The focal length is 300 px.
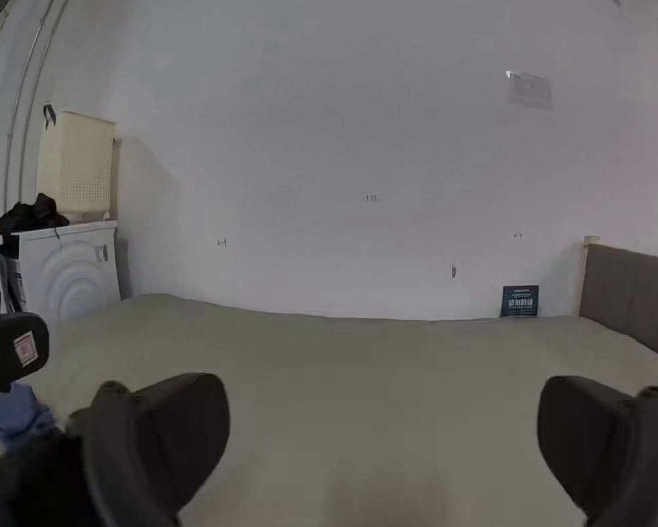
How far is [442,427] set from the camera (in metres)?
0.490

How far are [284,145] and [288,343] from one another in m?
0.744

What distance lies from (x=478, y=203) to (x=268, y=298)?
36.85 inches

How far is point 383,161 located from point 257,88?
24.63 inches

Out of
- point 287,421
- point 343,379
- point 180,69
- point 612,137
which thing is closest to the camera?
point 287,421

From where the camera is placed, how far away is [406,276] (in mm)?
1119

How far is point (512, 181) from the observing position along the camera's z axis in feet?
3.195

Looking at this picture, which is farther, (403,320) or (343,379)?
(403,320)

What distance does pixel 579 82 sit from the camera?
0.811 m

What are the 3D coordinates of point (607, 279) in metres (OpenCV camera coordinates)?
(0.995, 0.089, 0.740)

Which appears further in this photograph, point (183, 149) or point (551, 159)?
point (183, 149)

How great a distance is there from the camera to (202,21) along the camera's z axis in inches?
42.12

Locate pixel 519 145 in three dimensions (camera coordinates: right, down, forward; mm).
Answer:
(750, -469, 941)

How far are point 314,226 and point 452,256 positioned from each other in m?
0.552

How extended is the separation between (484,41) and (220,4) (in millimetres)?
1285

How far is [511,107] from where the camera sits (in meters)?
0.916

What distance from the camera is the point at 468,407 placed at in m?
0.539

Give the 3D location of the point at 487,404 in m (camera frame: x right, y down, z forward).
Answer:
(0.329, 0.318, 0.535)

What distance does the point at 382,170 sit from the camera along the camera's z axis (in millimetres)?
1063

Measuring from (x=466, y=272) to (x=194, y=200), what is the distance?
1.197 metres

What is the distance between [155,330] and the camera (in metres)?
0.919

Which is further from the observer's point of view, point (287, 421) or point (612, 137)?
point (612, 137)

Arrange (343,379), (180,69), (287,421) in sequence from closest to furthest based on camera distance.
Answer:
(287,421) < (343,379) < (180,69)
